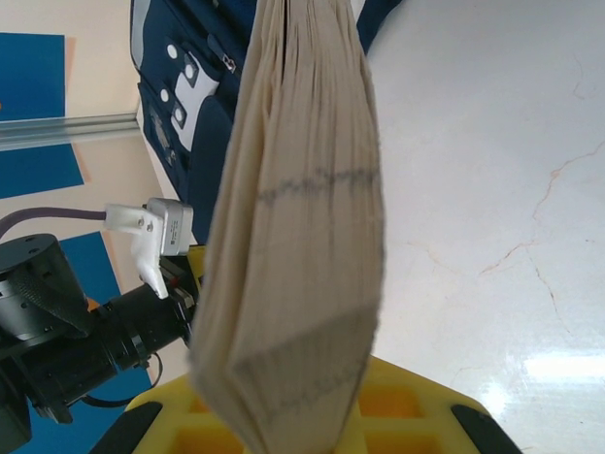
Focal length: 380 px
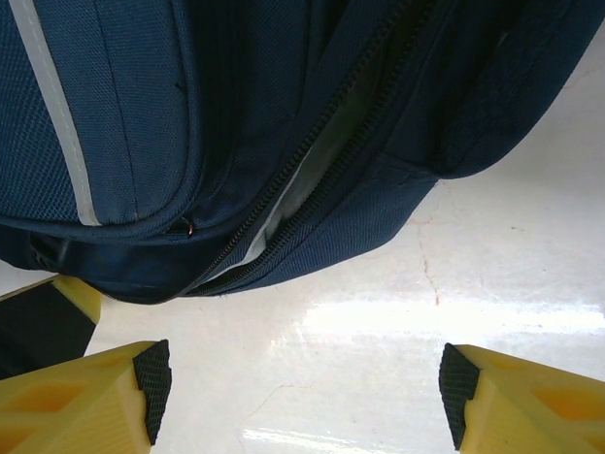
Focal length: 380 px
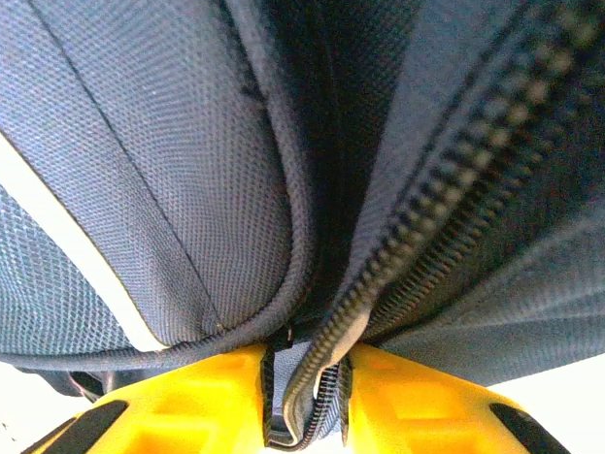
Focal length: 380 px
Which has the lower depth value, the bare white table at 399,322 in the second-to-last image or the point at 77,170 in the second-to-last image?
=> point at 77,170 in the second-to-last image
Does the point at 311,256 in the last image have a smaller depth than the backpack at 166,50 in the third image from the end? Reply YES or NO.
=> YES
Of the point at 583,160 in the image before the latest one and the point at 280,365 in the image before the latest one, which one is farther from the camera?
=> point at 280,365 in the image before the latest one
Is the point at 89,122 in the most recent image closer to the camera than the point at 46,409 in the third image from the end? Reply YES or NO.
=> YES
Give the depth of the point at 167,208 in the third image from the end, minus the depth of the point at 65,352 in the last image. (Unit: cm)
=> 19.7
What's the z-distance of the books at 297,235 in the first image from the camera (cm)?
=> 5.8
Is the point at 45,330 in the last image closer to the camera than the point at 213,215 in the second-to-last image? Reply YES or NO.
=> YES
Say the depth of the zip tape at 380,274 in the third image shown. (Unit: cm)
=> 6.5
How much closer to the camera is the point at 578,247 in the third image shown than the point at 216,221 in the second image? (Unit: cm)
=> 7.6
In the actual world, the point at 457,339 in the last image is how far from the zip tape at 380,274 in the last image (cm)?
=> 5.1
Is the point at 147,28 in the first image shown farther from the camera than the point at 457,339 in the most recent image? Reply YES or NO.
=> YES
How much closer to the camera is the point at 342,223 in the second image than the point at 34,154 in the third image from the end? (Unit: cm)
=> 65.8
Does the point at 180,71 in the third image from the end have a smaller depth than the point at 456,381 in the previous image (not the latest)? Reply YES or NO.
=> NO
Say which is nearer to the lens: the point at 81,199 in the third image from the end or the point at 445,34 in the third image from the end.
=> point at 445,34 in the third image from the end
